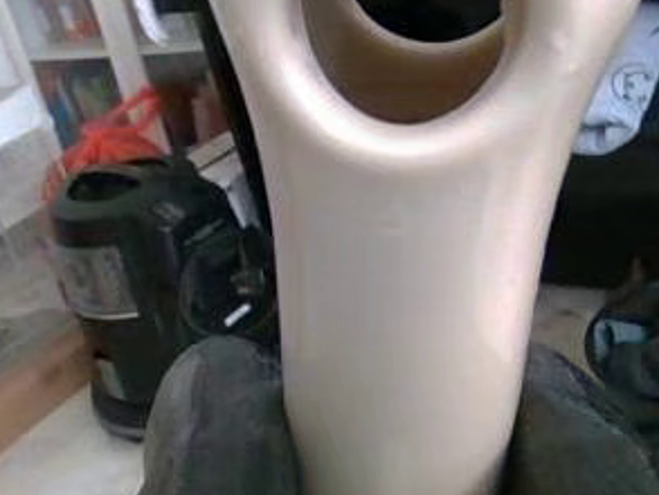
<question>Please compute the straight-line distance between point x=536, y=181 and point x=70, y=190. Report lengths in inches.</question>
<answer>52.6 inches</answer>
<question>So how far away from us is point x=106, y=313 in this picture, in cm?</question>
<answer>129.2 centimetres</answer>
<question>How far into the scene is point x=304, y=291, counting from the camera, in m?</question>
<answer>0.073 metres</answer>
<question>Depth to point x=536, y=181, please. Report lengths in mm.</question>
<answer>66 millimetres</answer>
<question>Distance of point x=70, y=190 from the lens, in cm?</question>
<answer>134.2 centimetres</answer>
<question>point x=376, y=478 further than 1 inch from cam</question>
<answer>yep</answer>
